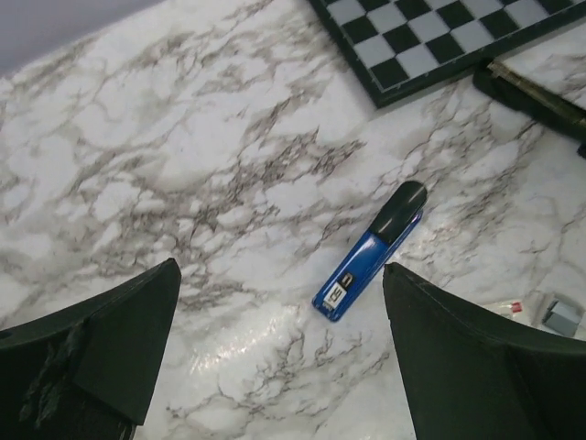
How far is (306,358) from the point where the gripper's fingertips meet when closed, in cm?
22.2

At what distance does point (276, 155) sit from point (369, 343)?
223 mm

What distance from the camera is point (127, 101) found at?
45.0 cm

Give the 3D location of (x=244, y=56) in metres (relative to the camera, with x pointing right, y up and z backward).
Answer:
(-0.065, 0.213, -0.453)

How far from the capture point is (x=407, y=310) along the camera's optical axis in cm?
11.7

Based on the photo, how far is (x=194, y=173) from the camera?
411 millimetres

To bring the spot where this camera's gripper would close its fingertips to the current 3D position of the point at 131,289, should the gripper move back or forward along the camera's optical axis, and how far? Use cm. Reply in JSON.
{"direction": "back", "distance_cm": 4.0}

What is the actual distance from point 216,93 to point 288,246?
215mm

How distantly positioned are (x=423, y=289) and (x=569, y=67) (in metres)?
0.453

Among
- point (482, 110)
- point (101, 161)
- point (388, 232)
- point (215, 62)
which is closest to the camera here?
point (388, 232)

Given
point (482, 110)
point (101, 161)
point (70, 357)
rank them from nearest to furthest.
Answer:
point (70, 357)
point (482, 110)
point (101, 161)

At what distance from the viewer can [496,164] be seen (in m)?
0.381

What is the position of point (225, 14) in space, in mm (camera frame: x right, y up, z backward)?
(-94, 281, -477)

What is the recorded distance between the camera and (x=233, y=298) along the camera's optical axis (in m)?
0.365

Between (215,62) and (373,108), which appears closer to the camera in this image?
(373,108)

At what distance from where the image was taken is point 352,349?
341 mm

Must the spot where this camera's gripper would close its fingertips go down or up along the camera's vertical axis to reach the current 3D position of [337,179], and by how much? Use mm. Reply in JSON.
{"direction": "up", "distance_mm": 68}

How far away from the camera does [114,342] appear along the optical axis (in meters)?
0.097

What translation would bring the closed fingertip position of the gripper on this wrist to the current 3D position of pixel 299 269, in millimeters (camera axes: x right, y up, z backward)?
(11, -28, -218)

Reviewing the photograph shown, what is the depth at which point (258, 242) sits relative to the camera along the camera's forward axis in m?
0.380

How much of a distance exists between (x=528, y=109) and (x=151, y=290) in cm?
42.5

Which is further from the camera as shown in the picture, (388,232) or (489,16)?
(489,16)

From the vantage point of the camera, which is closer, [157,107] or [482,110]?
[482,110]

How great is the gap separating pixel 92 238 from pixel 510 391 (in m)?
0.429

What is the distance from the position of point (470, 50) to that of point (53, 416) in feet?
1.554

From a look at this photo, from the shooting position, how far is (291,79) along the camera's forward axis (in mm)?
436

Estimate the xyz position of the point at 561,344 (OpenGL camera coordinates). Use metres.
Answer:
(0.049, -0.022, -0.065)
